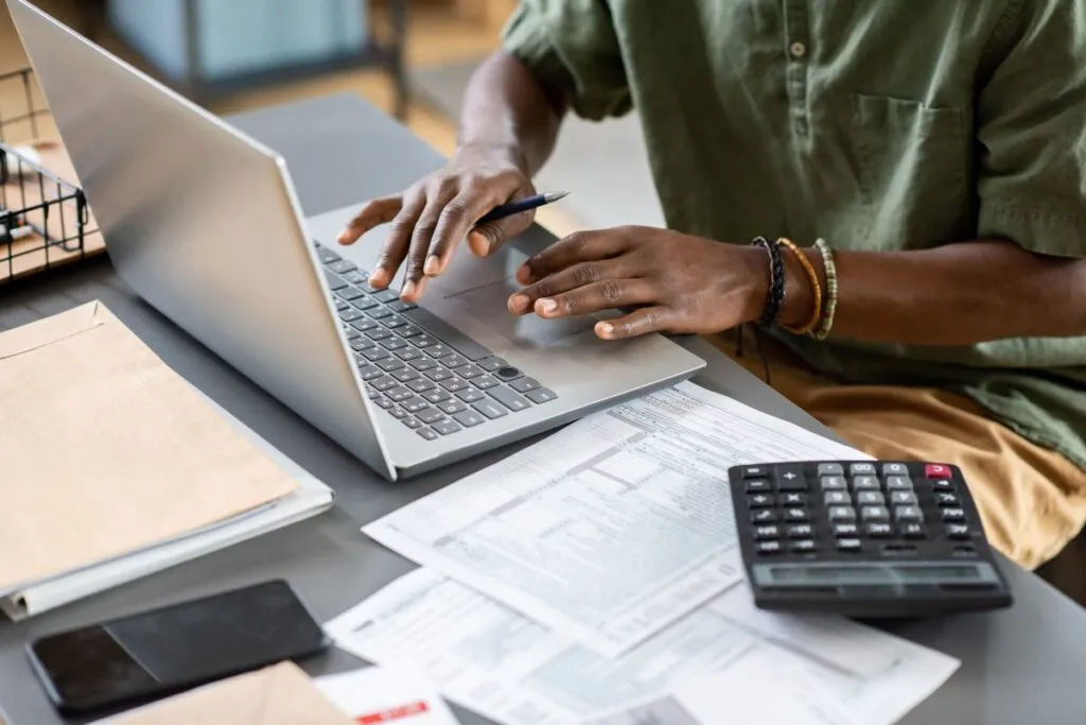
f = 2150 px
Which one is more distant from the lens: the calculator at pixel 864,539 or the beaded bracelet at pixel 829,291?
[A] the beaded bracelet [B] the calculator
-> [A] the beaded bracelet
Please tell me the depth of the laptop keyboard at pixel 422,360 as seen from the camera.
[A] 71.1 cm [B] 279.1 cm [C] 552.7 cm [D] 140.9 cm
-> [D] 140.9 cm
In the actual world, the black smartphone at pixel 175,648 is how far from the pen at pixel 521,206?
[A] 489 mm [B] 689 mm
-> [A] 489 mm
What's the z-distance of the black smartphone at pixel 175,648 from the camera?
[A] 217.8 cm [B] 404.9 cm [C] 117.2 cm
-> [C] 117.2 cm
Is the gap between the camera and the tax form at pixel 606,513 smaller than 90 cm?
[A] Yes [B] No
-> [B] No
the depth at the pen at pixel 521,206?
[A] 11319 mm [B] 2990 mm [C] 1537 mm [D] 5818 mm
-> [C] 1537 mm
